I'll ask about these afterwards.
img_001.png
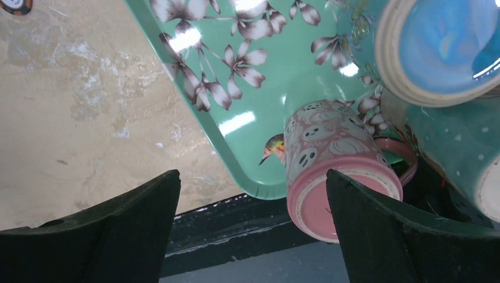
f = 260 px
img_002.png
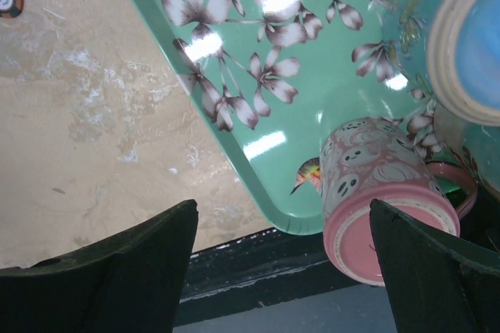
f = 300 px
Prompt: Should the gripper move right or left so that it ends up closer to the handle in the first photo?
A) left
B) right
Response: B)

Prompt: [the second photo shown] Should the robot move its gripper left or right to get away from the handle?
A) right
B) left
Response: B)

